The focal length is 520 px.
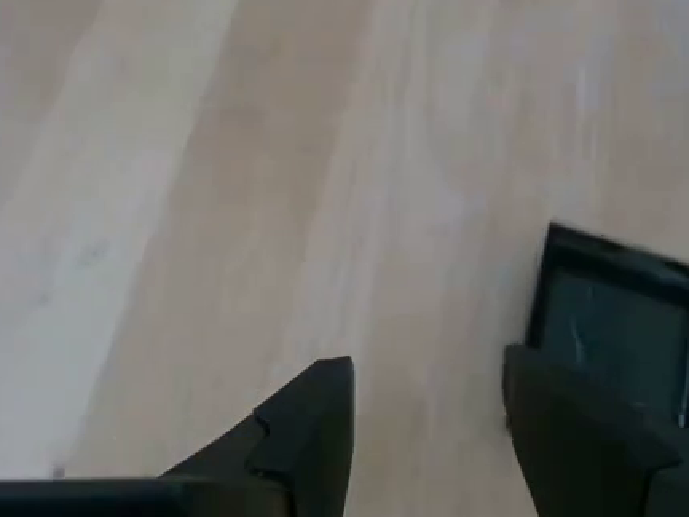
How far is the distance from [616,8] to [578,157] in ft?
0.23

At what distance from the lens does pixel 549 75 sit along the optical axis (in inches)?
7.41

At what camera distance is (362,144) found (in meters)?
0.18

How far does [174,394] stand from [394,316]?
2.70 inches

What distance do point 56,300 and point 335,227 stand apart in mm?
88

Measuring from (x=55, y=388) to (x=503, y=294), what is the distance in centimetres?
13.7

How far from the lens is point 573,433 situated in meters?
0.07

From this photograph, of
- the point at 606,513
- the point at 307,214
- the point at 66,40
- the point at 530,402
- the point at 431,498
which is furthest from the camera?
the point at 66,40

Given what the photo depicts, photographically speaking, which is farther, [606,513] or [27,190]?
[27,190]

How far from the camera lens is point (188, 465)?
6.3cm

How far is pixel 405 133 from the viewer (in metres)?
0.18

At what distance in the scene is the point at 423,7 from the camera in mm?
198

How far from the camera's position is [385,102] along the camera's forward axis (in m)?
0.18

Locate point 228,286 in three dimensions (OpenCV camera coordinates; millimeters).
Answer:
(-35, 9, 162)

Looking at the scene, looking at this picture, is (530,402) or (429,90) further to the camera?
(429,90)

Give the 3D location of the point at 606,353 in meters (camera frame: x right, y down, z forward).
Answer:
(0.079, 0.028, 0.149)

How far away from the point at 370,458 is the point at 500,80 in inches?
5.45

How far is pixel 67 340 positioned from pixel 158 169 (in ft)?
0.20

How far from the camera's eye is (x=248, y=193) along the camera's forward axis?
0.17 m

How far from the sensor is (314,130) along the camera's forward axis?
18.0cm

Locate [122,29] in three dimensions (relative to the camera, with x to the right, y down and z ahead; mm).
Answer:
(-80, -82, 192)

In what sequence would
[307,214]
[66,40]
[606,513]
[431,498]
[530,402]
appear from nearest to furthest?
[606,513]
[530,402]
[431,498]
[307,214]
[66,40]

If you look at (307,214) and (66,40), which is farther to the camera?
(66,40)
